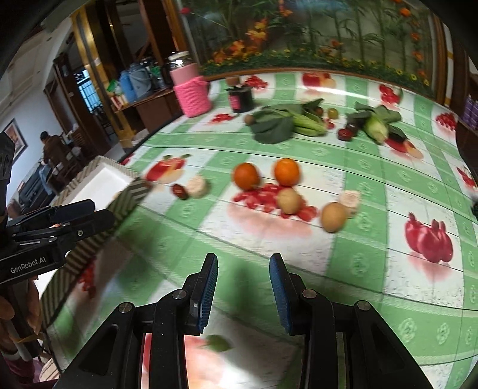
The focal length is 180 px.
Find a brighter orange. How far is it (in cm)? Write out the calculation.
Location: (286, 169)
Edge pixels: (274, 175), (300, 170)
Apparent span = √((300 - 274)² + (175 - 170)²) = 26 px
True span ≈ 2.9 cm
Depth = focal length × true span / apparent span = 180 × 2.9 / 26 = 20.1 cm
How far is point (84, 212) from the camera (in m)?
0.156
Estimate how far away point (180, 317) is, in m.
0.066
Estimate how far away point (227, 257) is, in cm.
16.8
